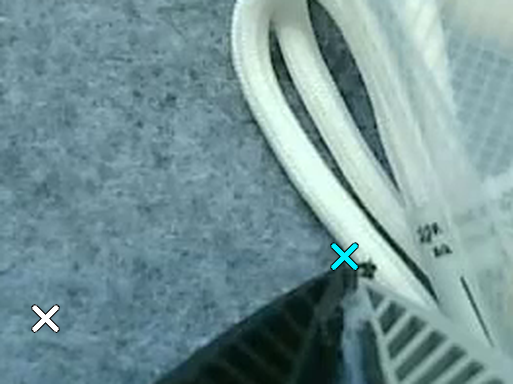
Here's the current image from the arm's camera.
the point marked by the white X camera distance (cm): 14.7
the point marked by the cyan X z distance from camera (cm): 13.9
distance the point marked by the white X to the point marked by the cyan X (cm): 4.9
